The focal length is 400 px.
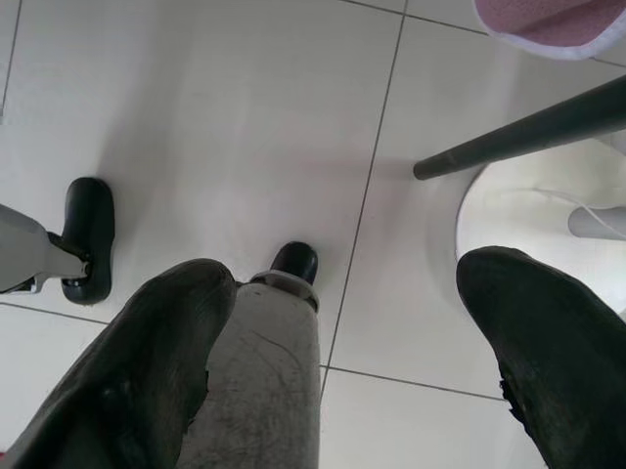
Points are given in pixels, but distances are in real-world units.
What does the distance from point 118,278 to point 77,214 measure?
115 mm

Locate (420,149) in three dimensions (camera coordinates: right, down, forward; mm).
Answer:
(170, -127, 628)

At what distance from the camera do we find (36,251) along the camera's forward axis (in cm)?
44.1

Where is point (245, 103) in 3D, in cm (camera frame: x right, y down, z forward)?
(-10.5, -19.8, 62.3)

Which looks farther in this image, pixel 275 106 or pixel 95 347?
pixel 275 106

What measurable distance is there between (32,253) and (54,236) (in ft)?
0.306

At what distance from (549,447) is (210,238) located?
0.595 m

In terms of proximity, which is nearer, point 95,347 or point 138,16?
point 95,347

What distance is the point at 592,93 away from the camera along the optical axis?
0.707 ft

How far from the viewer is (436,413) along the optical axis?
0.661 m

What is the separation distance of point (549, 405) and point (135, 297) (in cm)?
7.8

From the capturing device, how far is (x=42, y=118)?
0.610 m

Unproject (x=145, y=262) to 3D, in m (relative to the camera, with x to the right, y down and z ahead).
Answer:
(-0.263, 0.052, 0.621)

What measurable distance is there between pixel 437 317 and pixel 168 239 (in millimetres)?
448

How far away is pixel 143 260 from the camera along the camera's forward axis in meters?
0.621

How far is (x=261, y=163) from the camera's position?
0.626m

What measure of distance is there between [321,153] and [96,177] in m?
0.353

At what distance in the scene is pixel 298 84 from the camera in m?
0.624

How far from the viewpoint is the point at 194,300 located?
0.262 feet

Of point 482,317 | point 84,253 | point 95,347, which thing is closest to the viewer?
point 95,347

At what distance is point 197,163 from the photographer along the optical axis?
62.1cm

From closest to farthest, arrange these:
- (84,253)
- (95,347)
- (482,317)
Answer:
(95,347) < (482,317) < (84,253)

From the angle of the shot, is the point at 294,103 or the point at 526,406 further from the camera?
the point at 294,103
